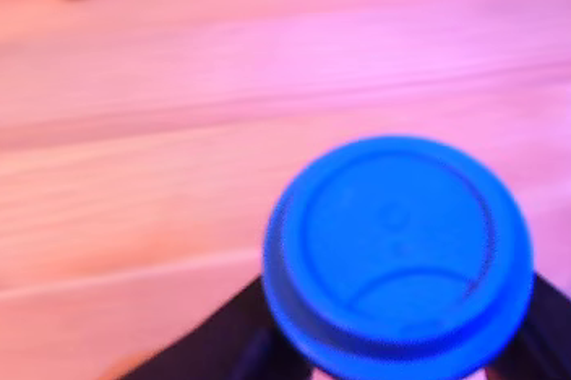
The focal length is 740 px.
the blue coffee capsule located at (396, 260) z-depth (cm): 8.5
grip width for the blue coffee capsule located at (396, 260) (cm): 3.1
